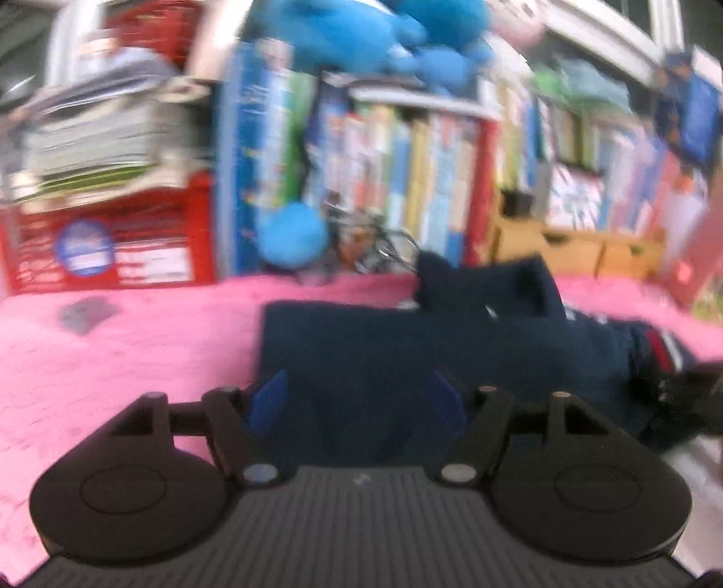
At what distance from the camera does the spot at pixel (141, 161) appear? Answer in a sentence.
Relative to the camera, the spot at pixel (141, 161) sits at a depth of 24.9 cm.
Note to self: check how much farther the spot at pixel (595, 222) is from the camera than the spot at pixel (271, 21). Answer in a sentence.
Depth-wise, the spot at pixel (595, 222) exceeds the spot at pixel (271, 21) by 16.9 cm.
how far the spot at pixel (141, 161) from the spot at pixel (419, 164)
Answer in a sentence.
The vector from the spot at pixel (141, 161) to the spot at pixel (419, 164) has a length of 34.1 cm.
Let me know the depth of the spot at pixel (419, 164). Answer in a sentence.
The image puts the spot at pixel (419, 164) at a depth of 43.0 cm.
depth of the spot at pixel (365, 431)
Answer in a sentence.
From the lens, the spot at pixel (365, 431) is about 20.1 cm away.
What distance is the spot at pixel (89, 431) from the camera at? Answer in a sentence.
Along the camera's viewing axis, the spot at pixel (89, 431) is 17.4 cm out.
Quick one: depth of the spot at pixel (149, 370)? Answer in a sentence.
The range from the camera to the spot at pixel (149, 370) is 24.5 cm.
